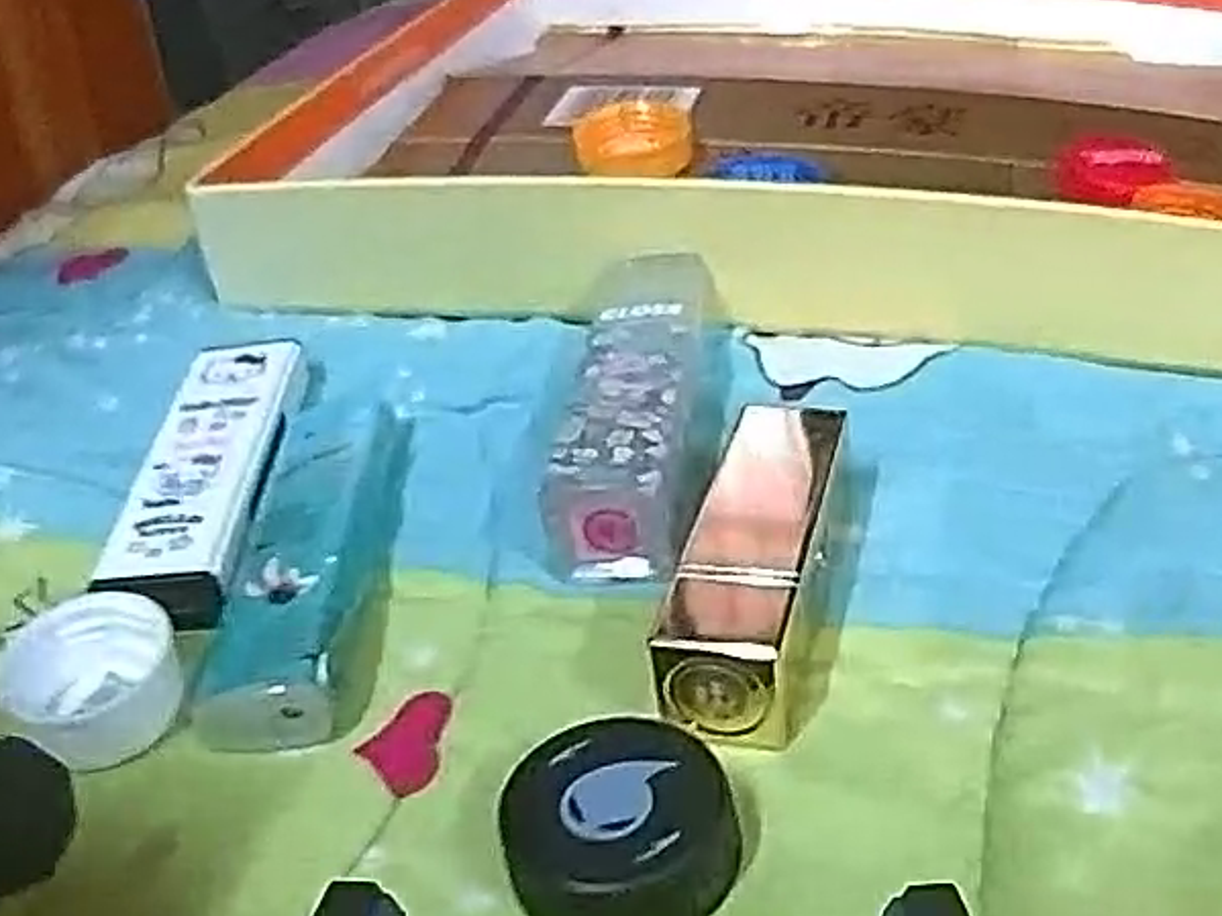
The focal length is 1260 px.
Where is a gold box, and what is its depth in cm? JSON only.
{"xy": [749, 578], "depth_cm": 17.5}
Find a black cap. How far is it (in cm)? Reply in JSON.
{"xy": [625, 827], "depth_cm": 15.1}
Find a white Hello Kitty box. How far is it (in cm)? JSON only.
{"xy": [207, 506], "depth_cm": 21.5}
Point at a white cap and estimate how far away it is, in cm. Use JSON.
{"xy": [94, 684], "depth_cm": 18.1}
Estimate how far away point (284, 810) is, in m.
0.17
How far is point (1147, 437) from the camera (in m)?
0.22
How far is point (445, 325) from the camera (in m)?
0.28
